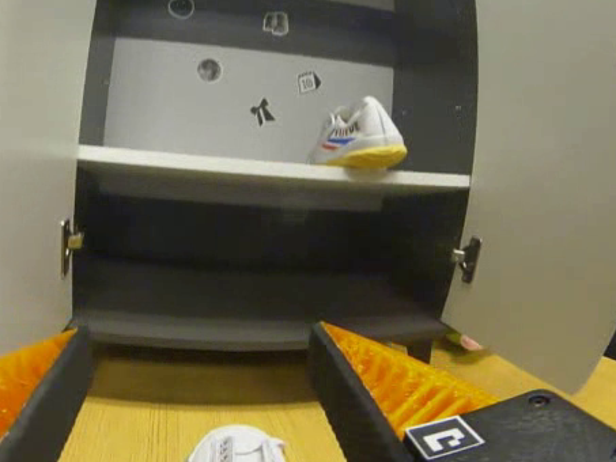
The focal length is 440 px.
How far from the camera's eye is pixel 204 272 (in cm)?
60.1

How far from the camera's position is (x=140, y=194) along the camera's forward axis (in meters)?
0.60

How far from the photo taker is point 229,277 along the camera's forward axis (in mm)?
593

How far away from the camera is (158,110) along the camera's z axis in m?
0.63

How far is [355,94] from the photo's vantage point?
2.339 ft

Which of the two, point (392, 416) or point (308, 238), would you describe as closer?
point (392, 416)

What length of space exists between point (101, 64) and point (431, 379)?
0.53 m

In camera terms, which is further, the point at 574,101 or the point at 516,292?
the point at 516,292

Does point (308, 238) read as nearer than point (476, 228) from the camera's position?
No

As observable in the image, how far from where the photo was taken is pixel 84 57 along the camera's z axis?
351 millimetres

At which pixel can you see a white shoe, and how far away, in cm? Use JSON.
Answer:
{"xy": [359, 136], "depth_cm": 42.7}

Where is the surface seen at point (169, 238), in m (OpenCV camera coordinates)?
(-0.208, 0.017, 0.637)

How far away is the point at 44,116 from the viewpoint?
0.27 metres

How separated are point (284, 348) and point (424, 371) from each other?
0.33 metres

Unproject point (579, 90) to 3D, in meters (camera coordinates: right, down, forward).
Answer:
(0.257, -0.123, 0.323)

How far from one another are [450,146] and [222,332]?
379 mm

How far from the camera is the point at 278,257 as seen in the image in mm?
700

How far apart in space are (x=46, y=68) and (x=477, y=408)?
1.102ft
